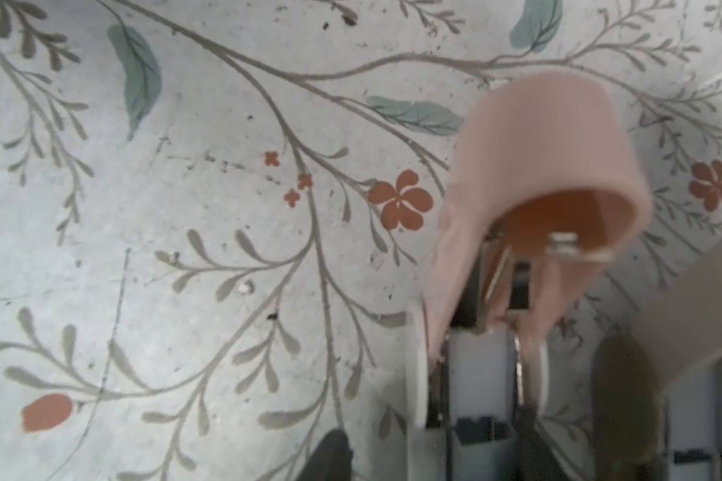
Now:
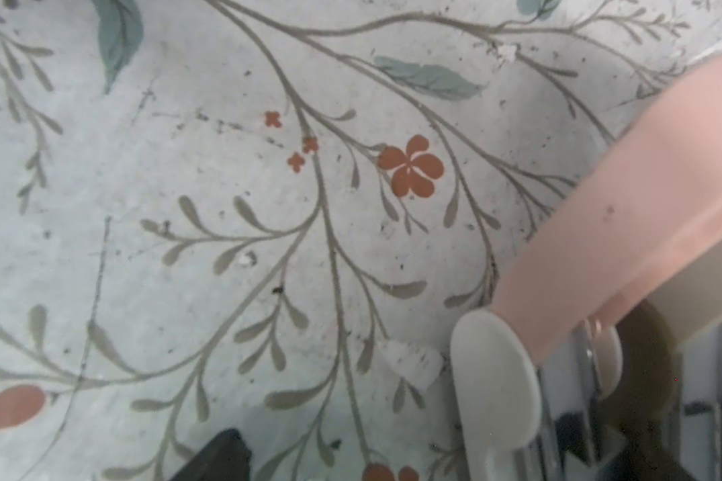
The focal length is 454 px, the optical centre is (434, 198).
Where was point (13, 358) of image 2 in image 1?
[48, 370]
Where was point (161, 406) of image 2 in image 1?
[168, 419]
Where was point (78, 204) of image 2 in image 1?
[104, 237]
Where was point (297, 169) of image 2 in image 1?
[293, 204]
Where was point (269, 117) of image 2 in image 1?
[268, 156]
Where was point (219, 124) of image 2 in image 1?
[224, 164]
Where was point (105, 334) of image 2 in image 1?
[122, 352]
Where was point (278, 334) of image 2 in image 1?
[272, 357]
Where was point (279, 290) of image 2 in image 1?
[274, 317]
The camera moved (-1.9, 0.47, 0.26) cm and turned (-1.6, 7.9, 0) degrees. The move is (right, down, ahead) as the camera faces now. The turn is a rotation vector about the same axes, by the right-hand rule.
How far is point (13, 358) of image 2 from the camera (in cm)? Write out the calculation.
In image 1: (48, 370)
Lens distortion: small, but non-square pixels can throw off triangulation
Depth by eye ≈ 8.9 cm
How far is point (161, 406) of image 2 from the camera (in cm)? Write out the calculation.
In image 1: (168, 419)
Lens distortion: small, but non-square pixels can throw off triangulation
Depth by eye ≈ 9.4 cm
